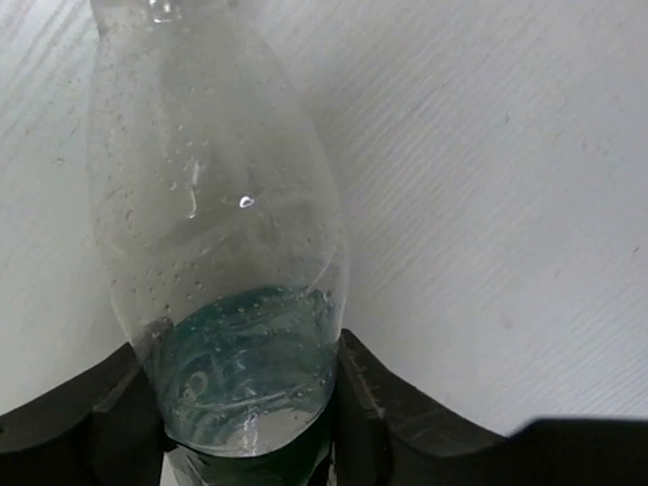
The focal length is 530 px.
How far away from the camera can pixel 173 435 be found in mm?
118

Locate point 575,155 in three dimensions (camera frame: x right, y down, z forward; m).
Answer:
(0.083, -0.029, 0.186)

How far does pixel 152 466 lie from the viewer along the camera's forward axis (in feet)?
0.374

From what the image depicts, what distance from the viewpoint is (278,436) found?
0.377ft

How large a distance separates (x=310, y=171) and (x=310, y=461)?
0.084 m

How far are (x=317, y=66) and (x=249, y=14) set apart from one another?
24mm

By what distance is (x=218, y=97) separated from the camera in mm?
147

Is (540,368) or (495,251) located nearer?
(495,251)

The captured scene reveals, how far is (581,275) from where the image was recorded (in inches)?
8.11

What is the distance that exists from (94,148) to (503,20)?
0.124 meters

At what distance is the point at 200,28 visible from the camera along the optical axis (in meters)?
0.142

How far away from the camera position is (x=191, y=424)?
11.5 cm

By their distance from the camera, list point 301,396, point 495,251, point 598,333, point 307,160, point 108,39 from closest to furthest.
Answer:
1. point 301,396
2. point 108,39
3. point 307,160
4. point 495,251
5. point 598,333

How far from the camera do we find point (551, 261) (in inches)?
7.90

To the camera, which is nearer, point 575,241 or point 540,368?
point 575,241

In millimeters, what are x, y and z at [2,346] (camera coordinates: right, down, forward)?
(-110, 35, 168)

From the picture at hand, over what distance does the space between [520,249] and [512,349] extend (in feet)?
0.143

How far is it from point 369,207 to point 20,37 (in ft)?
0.370

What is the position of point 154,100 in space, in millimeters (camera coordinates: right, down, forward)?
(-46, -39, 142)

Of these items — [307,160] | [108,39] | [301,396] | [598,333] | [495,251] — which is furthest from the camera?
[598,333]

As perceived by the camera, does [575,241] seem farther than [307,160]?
Yes

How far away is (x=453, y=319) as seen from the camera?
20.2 centimetres
